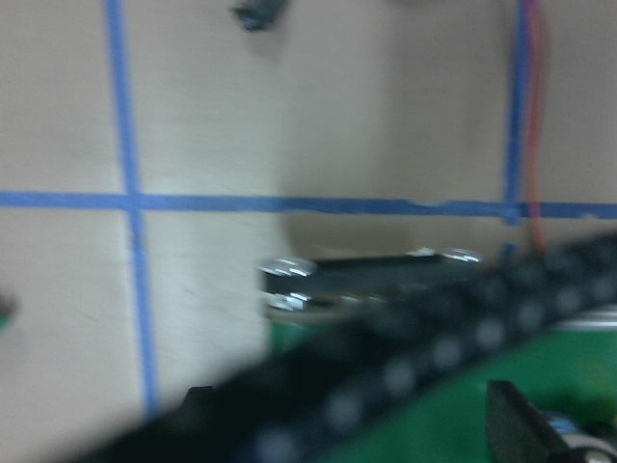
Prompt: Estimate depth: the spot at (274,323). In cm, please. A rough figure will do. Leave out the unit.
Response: 23

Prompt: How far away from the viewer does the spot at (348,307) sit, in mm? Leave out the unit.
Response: 234

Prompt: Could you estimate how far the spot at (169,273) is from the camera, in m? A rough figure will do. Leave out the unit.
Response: 0.29

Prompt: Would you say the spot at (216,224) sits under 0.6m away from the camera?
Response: Yes.

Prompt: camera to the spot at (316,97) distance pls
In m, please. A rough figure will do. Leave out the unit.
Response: 0.27

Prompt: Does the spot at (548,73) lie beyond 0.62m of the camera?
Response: No.

